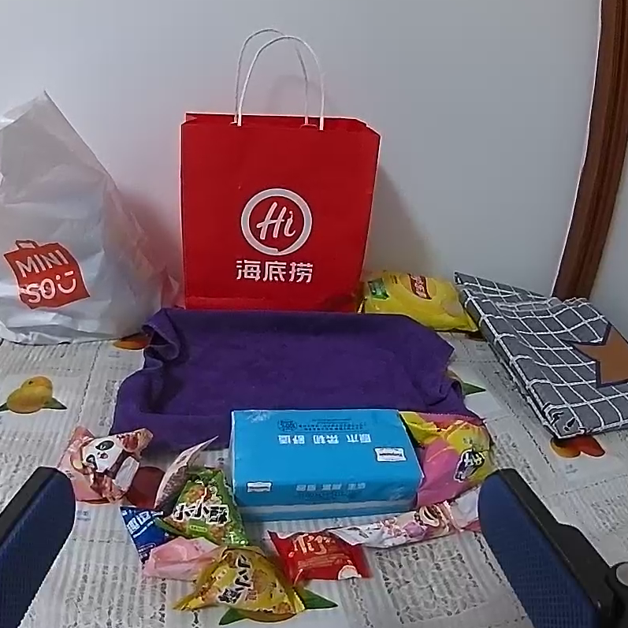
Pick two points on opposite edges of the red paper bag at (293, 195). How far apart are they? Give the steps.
Actual size ~ 22.8 cm
Opposite edges: (181, 195), (373, 195)
Size in pixels = 373 - 181 = 192 px
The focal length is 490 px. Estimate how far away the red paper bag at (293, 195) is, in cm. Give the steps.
Distance from the camera = focal length * actual size / size in pixels = 490 * 22.8 / 192 = 58.2 cm
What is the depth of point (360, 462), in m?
0.382
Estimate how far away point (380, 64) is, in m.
0.601
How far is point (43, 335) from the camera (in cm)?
58.5
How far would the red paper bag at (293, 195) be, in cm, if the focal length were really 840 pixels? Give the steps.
Distance from the camera = focal length * actual size / size in pixels = 840 * 22.8 / 192 = 99.8 cm
